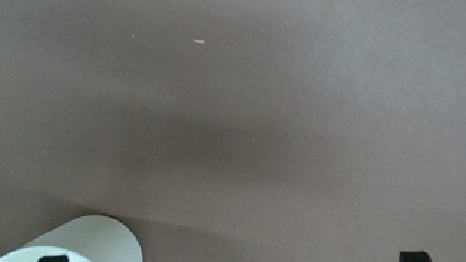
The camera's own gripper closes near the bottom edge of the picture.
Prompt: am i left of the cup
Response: no

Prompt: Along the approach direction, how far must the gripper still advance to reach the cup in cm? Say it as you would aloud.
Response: eleven centimetres

